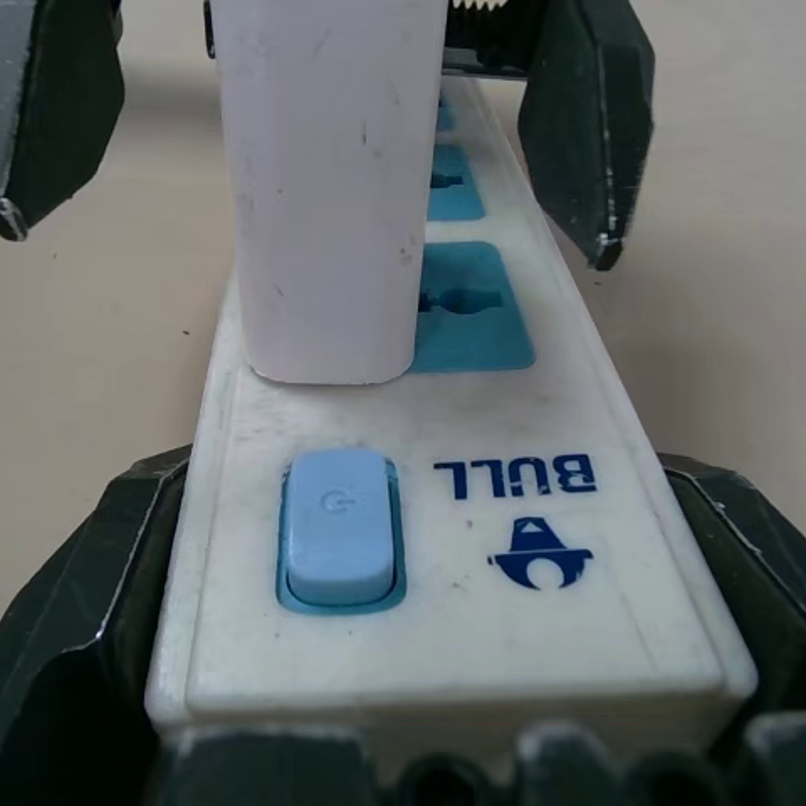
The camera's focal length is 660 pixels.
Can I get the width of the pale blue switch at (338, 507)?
Around 11 millimetres
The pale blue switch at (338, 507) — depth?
Around 70 millimetres
